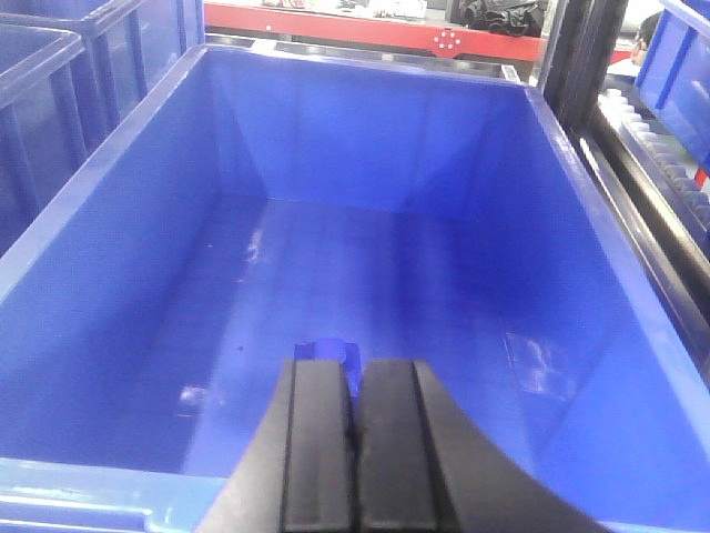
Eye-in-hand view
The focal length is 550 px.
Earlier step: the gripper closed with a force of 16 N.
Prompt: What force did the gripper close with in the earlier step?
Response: The gripper closed with a force of 16 N.

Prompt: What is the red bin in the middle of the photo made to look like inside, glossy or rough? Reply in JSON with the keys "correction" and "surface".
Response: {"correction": "the bin in the middle is blue, not red", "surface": "glossy"}

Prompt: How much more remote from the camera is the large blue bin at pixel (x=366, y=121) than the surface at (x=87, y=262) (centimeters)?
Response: 24.7

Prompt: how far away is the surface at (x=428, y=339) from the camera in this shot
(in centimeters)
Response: 49.7

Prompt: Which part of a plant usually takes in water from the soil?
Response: The roots usually take in water from the soil.

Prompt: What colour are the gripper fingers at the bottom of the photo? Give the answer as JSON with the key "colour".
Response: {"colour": "black"}

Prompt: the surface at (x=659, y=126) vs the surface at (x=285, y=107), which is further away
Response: surface at (x=659, y=126)

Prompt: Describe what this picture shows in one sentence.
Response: A dark gripper reaches over an open blue bin that holds one small blue object, with more blue bins and a red rail around it.

